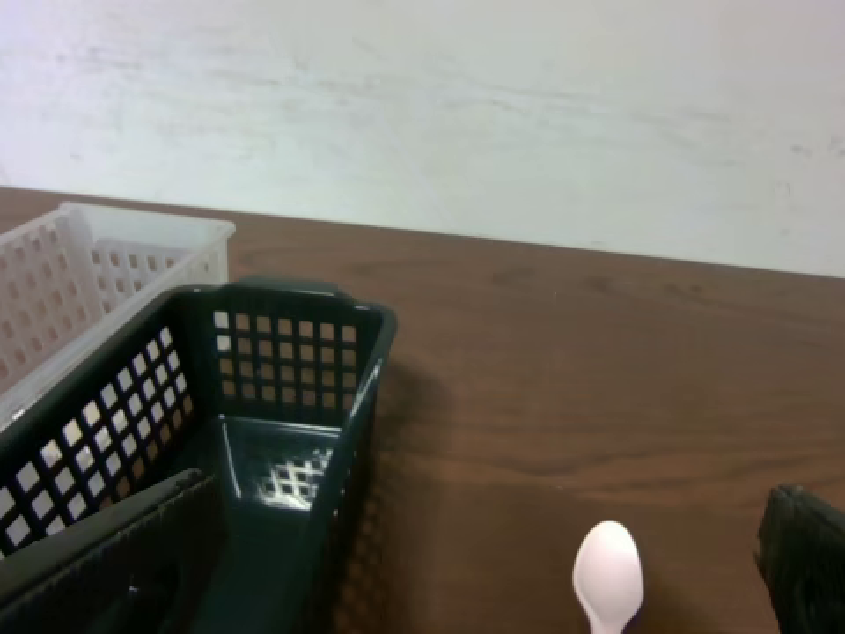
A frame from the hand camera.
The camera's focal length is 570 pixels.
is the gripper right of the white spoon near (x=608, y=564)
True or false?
False
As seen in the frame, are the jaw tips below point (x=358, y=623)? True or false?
False
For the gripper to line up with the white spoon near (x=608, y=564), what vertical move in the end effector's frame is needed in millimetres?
Down by 160 millimetres
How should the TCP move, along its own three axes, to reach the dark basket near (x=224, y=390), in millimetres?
Left by 162 millimetres, down by 115 millimetres, forward by 224 millimetres
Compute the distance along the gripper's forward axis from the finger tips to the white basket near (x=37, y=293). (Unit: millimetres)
~249 millimetres
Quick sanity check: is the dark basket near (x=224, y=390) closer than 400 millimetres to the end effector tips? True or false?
True
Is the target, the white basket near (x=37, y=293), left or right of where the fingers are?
Left
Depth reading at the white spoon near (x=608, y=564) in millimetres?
~283 millimetres
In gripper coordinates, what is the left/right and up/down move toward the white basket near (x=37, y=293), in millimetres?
Left by 279 millimetres, down by 62 millimetres
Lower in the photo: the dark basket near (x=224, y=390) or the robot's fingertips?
The robot's fingertips
